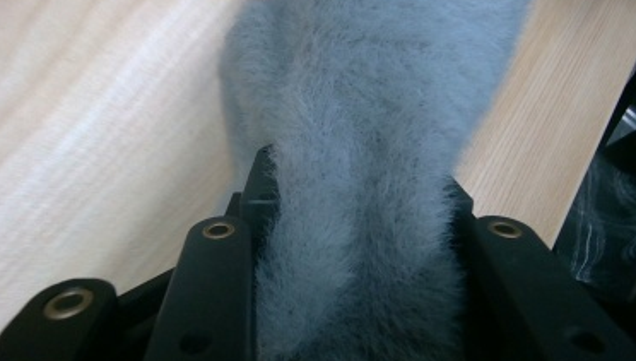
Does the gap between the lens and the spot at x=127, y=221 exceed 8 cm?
yes

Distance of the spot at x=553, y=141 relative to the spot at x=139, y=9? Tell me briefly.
~21.1 cm

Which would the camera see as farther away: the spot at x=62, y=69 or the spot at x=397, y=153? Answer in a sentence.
The spot at x=62, y=69 is the more distant one.

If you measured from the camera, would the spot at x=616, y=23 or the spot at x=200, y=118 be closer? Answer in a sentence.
The spot at x=200, y=118 is nearer the lens.

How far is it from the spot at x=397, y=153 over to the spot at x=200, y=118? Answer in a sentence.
I'd say 9.5 cm.

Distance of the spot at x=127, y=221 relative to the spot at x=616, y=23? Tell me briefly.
Best guess: 29.2 cm.

